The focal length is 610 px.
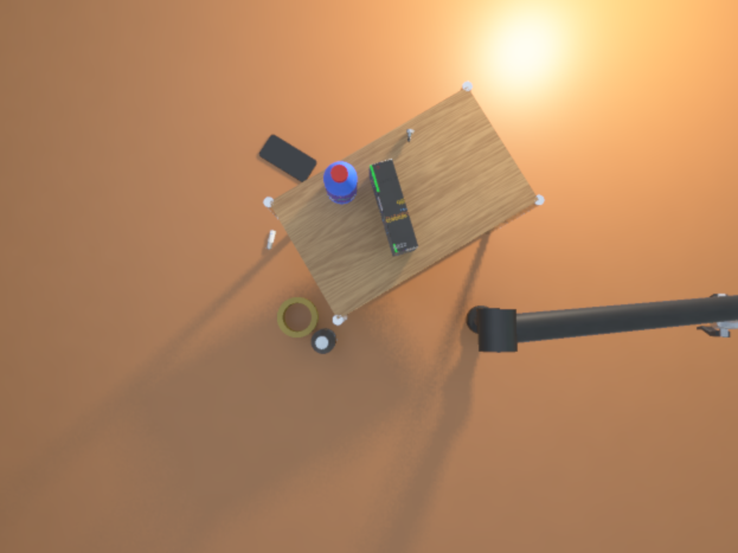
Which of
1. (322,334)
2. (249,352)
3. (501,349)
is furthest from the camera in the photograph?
(249,352)

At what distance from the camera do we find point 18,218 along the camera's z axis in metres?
1.643

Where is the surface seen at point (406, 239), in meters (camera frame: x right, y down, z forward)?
(0.068, -0.066, 1.087)

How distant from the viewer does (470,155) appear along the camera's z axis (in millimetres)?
1186

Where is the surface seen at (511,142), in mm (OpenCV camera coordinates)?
(392, -370, 1673)

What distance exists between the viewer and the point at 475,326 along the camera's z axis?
1.611 meters

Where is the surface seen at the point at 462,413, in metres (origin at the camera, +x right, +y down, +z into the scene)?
(0.248, 0.363, 1.634)

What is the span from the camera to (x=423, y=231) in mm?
1177

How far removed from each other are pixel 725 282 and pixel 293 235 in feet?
3.984

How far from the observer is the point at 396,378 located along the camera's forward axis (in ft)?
5.368

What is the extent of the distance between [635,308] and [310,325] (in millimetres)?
839

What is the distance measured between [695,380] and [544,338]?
0.954 m

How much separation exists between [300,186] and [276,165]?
50.6 centimetres

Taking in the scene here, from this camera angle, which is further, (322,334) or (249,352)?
(249,352)

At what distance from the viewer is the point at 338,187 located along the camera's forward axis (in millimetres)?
1065

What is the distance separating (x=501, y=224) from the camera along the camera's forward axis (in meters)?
1.473

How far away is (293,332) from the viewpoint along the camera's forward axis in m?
1.591

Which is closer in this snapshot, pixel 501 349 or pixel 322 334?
pixel 501 349

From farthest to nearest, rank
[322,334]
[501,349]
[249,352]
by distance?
[249,352] → [322,334] → [501,349]

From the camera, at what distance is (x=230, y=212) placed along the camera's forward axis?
1652 mm

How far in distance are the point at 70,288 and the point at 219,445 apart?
58.7 centimetres

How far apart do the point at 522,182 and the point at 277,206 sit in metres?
0.480
